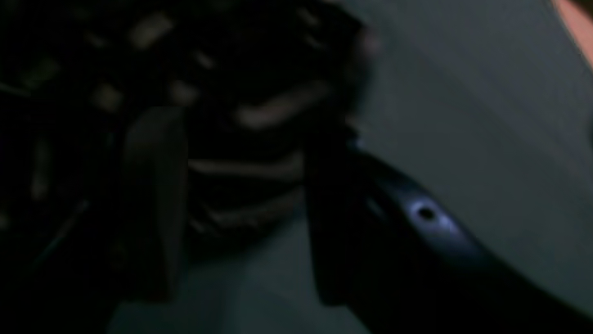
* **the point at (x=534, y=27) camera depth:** 0.400 m
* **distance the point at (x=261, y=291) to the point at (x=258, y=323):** 0.016 m
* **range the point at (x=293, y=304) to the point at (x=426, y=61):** 0.197 m
